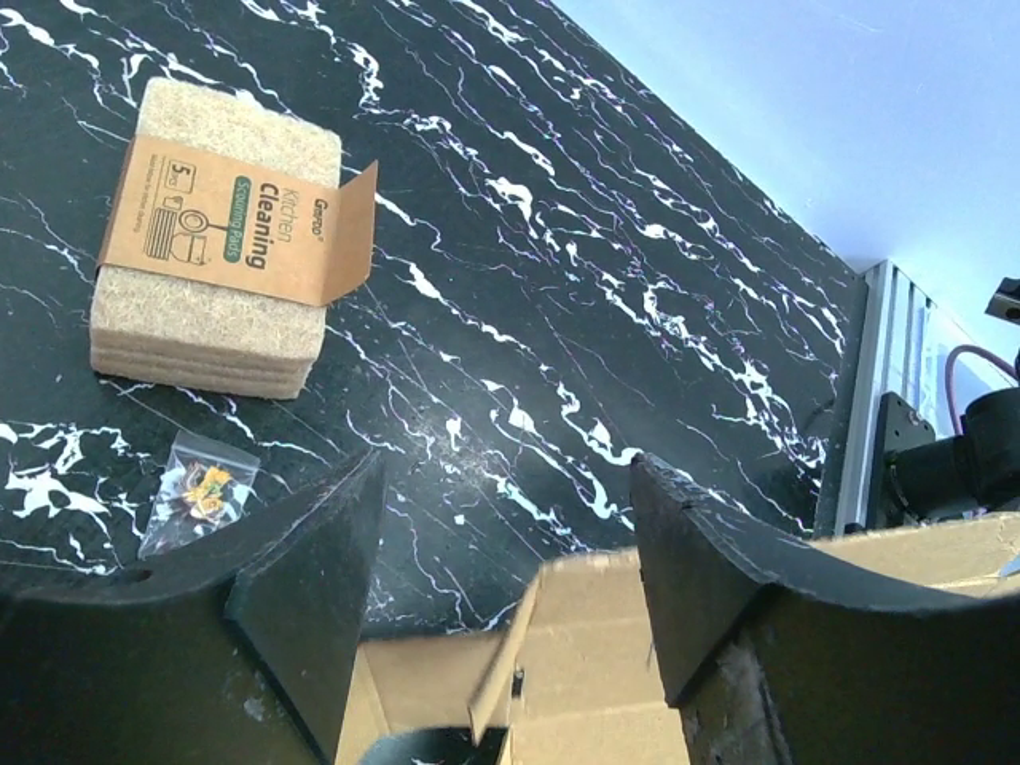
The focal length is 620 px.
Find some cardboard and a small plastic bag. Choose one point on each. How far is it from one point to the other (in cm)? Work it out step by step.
Cardboard: at (200, 215), depth ≈ 29.7 cm
Small plastic bag: at (207, 482), depth ≈ 29.4 cm
Difference in the image plane ≈ 12.8 cm
Depth difference = 29.7 - 29.4 = 0.3 cm
Distance = sqrt(difference in the image plane^2 + depth difference^2) = sqrt(12.8^2 + 0.3^2) = 12.8 cm
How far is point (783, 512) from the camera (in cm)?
48.6
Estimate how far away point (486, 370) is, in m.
0.41
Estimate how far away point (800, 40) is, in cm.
61.3
